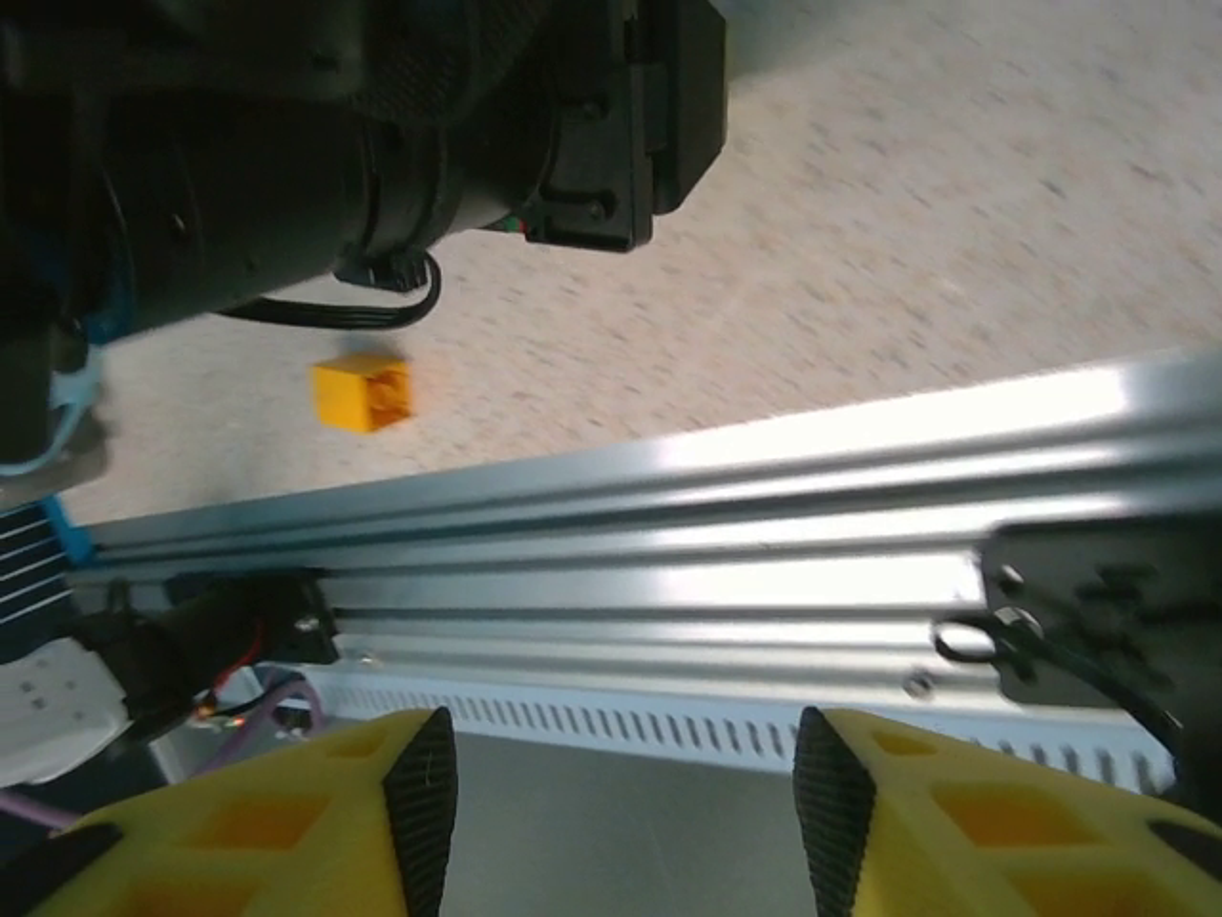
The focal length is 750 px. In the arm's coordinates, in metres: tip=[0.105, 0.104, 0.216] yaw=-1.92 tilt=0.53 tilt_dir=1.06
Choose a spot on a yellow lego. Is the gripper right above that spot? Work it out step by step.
Yellow lego: at (363, 392)
Spot straight below the gripper: (922, 370)
Offset right in the picture ≈ -0.251 m
Offset up in the picture ≈ -0.034 m
Picture right, in the arm's axes = (cos(yaw), sin(yaw)) = (cos(-1.92), sin(-1.92)) = (-0.342, -0.940)
Picture up, in the arm's axes = (-sin(yaw), cos(yaw)) = (0.940, -0.342)
Move = offset right · picture right + offset up · picture up = -0.251 · (-0.342, -0.940) + (-0.034) · (0.940, -0.342) = (0.054, 0.248) m
Goal = tip + move = (0.105, 0.104) + (0.054, 0.248) = (0.159, 0.352) m
Length of the move = √(0.054² + 0.248²) = 0.254 m
Lined up (within 0.02 m)? 0.254 ≥ 0.02, so no
